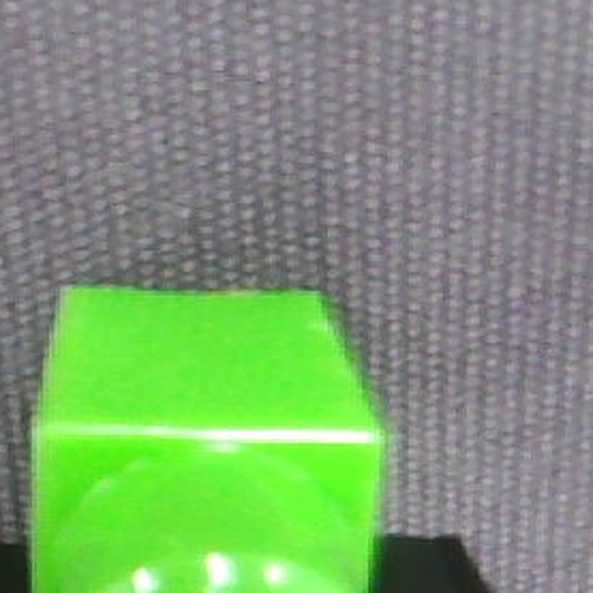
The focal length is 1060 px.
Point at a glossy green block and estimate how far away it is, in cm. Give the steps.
Pixel: (210, 442)
Opposite edges: (33, 580), (369, 580)
Span in the image = 369 − 33 = 336 px
Physical span ≈ 2.6 cm
Depth = focal length × physical span ÷ span in the image = 1060 × 2.6 ÷ 336 = 8.2 cm
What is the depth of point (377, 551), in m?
0.10
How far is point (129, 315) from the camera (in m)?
0.11
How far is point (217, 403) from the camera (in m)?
0.09
